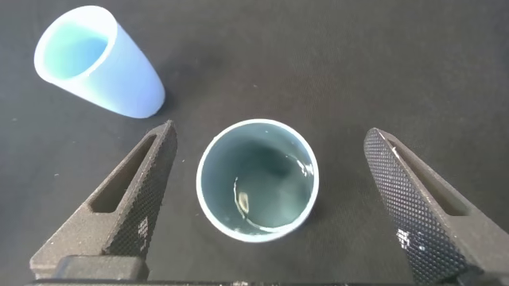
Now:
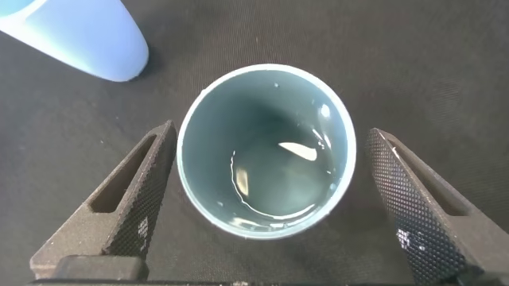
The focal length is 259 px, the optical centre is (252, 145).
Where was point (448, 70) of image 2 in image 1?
[406, 110]
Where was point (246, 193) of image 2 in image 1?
[246, 210]
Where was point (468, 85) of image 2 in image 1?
[422, 122]
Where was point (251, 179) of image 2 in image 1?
[251, 199]
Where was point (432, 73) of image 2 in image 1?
[394, 113]
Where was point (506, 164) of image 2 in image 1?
[452, 186]
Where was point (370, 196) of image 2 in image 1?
[347, 213]
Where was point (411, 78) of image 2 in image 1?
[378, 116]
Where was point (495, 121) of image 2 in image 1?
[444, 151]
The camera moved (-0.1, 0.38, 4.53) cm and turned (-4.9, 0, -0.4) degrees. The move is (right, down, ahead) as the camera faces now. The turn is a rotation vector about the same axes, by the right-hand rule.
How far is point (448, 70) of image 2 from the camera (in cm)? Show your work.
In image 1: (406, 110)
Lens distortion: small
With the camera's turn undone = (406, 110) rotated by (4.9, 0, 0.4) degrees = (409, 88)
Shift in x = 409 - 448 = -39 px
Pixels from centre = 409 - 252 = 157 px
Depth = (focal length * move right - pixels from centre * move ahead) / shift = (259 * (-0.1) - 157 * 4.53) / (-39) = (-25.9 - 711.21) / (-39) = -737.11 / (-39) = 18.9 cm
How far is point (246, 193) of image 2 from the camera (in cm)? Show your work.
In image 1: (246, 210)
Lens distortion: small
With the camera's turn undone = (246, 210) rotated by (4.9, 0, 0.4) degrees = (246, 187)
Shift in y = 187 - 193 = -6 px, too small to triangulate
Depth by eye ≈ 17.6 cm
